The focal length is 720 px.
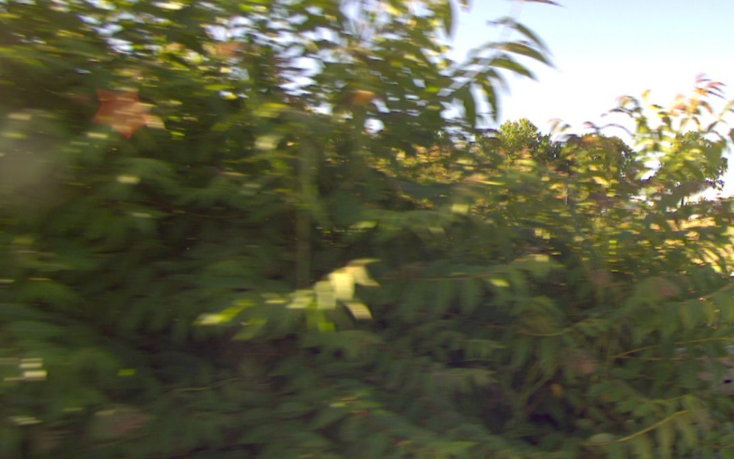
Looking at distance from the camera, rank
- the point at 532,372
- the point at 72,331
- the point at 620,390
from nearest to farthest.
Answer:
the point at 72,331 → the point at 620,390 → the point at 532,372

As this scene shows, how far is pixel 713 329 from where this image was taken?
2.30 m

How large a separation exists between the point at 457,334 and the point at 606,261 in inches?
30.7

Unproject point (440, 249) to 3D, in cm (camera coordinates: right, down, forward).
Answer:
(22, 6, 216)

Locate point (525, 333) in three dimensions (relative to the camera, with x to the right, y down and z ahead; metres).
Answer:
(0.46, 0.29, 2.04)

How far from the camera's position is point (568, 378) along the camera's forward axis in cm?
231

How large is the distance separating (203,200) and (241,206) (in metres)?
0.10

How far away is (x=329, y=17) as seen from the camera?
2151 mm

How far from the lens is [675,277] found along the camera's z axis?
83.6 inches

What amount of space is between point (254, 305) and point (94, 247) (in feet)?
1.51

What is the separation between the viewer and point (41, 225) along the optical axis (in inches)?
73.4

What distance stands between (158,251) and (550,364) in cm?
120

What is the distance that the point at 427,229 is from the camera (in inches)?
69.8

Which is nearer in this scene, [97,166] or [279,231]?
[97,166]

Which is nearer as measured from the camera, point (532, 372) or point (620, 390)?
point (620, 390)

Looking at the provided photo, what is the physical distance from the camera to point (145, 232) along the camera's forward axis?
1918 mm

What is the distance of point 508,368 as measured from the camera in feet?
7.61

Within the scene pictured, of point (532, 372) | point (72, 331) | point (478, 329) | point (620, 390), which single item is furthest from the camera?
point (532, 372)

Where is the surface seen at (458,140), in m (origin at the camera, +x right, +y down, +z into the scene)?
(0.28, -0.26, 2.19)

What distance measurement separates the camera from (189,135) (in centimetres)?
207

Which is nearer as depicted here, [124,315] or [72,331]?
[72,331]

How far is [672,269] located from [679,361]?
283mm

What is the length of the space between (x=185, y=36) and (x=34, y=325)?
798mm
